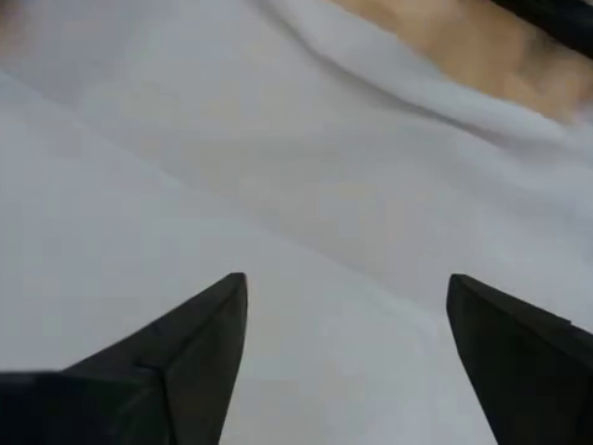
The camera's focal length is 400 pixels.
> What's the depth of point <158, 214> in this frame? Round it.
28 centimetres.
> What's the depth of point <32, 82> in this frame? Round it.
29 centimetres.
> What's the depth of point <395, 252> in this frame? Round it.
30 centimetres.
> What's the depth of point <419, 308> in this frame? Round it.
29 centimetres.
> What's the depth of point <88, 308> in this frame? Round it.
24 centimetres.
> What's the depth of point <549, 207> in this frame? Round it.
36 centimetres.
